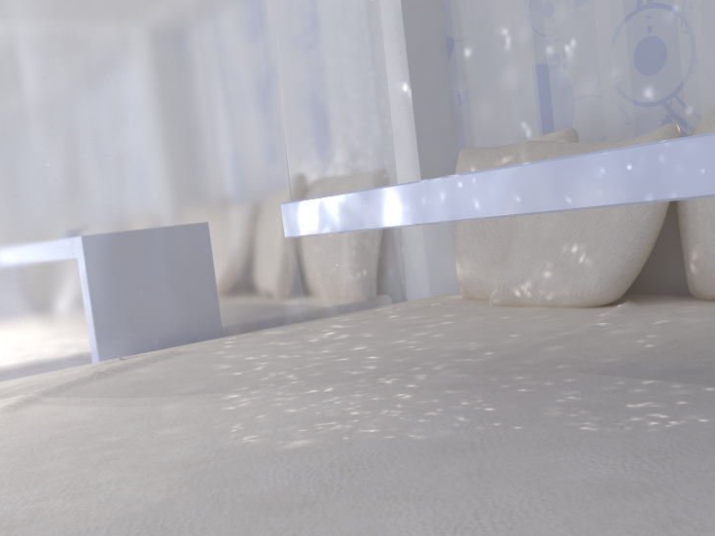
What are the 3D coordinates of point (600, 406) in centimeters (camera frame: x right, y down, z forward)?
(34, 20, 122)

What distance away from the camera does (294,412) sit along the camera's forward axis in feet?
4.44

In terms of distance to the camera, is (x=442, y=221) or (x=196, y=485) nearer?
(x=196, y=485)

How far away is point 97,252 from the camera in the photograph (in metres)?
2.49

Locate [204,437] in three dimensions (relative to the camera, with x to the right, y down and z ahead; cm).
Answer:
(-23, 26, 129)

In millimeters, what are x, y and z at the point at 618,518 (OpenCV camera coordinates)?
(239, 230, 793)

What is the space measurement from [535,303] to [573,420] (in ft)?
4.07

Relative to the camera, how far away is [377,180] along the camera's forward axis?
311 cm

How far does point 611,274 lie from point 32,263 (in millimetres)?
1562

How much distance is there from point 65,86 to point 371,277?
123cm

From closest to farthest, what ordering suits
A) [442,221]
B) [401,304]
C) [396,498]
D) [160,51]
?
1. [396,498]
2. [442,221]
3. [160,51]
4. [401,304]

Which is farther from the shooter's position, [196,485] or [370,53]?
[370,53]

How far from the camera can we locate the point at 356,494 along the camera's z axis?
3.07 ft

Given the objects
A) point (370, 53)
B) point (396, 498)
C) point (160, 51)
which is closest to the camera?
point (396, 498)

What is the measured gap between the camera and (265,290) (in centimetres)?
283

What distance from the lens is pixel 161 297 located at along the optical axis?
2.61 meters

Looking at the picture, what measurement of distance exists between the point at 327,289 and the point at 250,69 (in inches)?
30.6

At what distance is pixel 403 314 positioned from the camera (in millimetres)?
2546

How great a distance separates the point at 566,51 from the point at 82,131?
5.00 feet

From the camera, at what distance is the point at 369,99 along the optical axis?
3.10 metres

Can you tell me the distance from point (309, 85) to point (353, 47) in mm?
257

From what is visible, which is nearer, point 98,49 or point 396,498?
point 396,498

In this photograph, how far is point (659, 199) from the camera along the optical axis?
37.4 inches
